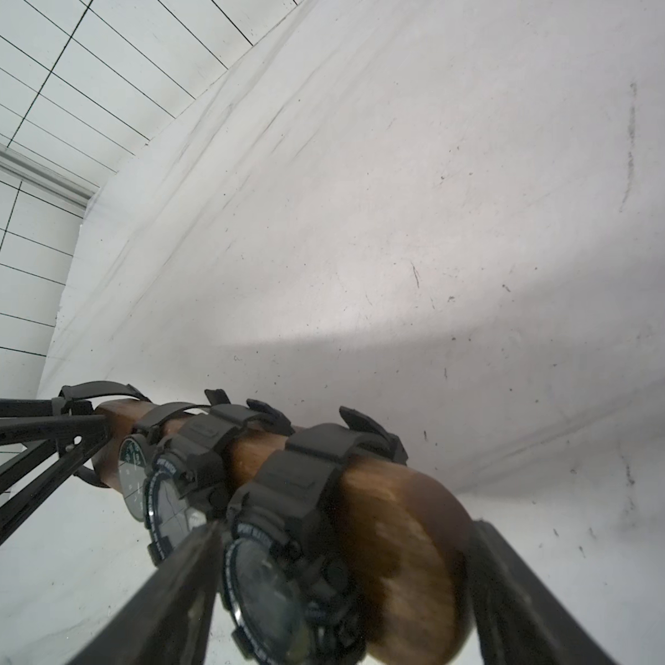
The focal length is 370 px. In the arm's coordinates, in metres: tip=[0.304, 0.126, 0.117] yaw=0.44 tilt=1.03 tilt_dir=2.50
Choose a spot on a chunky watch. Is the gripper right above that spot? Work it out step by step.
Chunky watch: at (280, 574)
Spot straight below the gripper: (363, 541)
Offset right in the image: about -0.019 m
Offset up in the image: about -0.009 m
Image right, in the arm's axes = (cos(yaw), sin(yaw)) = (cos(0.44), sin(0.44)) = (0.905, 0.426)
Image up, in the arm's axes = (-sin(yaw), cos(yaw)) = (-0.426, 0.905)
Move = offset right * image right + offset up * image up = -0.019 * (0.905, 0.426) + (-0.009) * (-0.426, 0.905) = (-0.013, -0.016) m
New position = tip + move = (0.304, 0.126) + (-0.013, -0.016) = (0.291, 0.110) m
Distance to move = sqrt((-0.013)^2 + (-0.016)^2) = 0.021 m
Lined up (within 0.02 m)? 0.021 >= 0.02, so no
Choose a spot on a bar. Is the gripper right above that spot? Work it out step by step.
Bar: at (399, 547)
Spot straight below the gripper: (363, 541)
Offset right in the image: about 0.010 m
Offset up in the image: about -0.002 m
Image right, in the arm's axes = (cos(yaw), sin(yaw)) = (cos(0.44), sin(0.44)) = (0.905, 0.426)
Image up, in the arm's axes = (-sin(yaw), cos(yaw)) = (-0.426, 0.905)
Move = offset right * image right + offset up * image up = 0.010 * (0.905, 0.426) + (-0.002) * (-0.426, 0.905) = (0.010, 0.002) m
New position = tip + move = (0.304, 0.126) + (0.010, 0.002) = (0.314, 0.128) m
Distance to move = sqrt(0.010^2 + 0.002^2) = 0.010 m
Lined up (within 0.02 m)? 0.010 < 0.02, so yes
